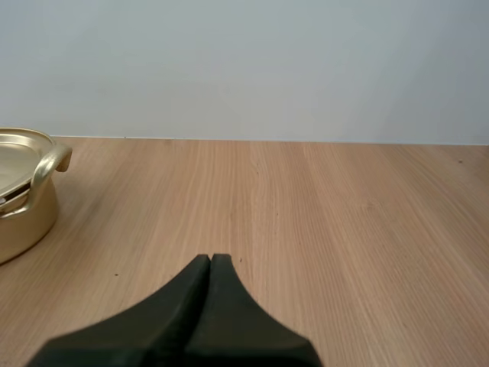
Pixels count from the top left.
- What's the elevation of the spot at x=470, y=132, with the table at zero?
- Roughly 2.1 cm
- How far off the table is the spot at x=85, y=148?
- Roughly 0.0 cm
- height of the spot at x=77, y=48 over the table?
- Roughly 13.4 cm
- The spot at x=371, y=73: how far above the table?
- Roughly 10.9 cm
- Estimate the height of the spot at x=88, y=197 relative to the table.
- Roughly 0.0 cm
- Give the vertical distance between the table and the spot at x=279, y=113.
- Roughly 4.6 cm
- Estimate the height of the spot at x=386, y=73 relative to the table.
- Roughly 11.0 cm
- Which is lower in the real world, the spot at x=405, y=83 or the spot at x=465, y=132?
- The spot at x=465, y=132
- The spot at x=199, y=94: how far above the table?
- Roughly 7.3 cm
